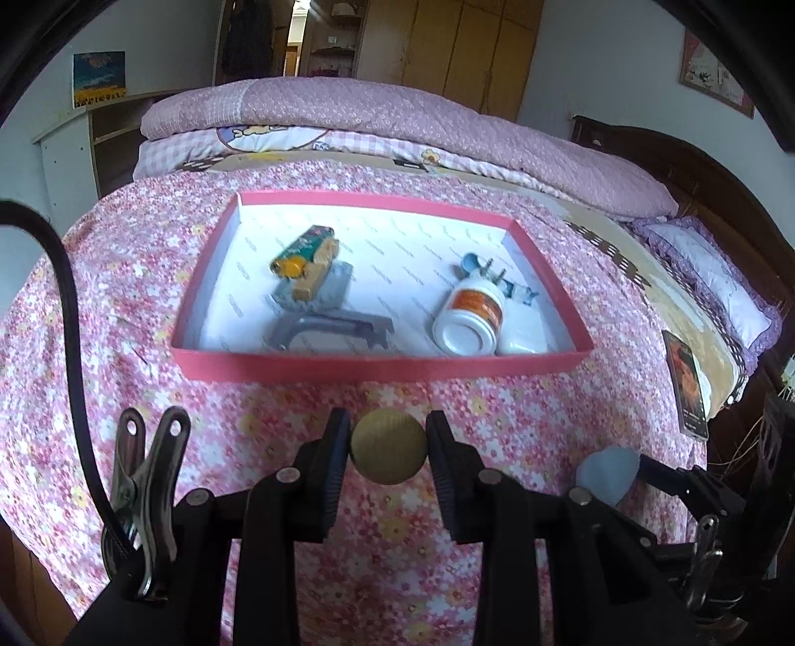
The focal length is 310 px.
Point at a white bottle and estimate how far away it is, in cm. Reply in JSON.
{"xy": [467, 324], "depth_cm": 17.2}
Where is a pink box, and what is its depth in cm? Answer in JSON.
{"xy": [199, 364], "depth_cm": 13.8}
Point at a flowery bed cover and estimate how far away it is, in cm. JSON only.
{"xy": [387, 577], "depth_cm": 11.4}
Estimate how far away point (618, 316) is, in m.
0.277
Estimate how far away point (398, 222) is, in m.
0.280
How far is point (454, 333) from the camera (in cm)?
18.4
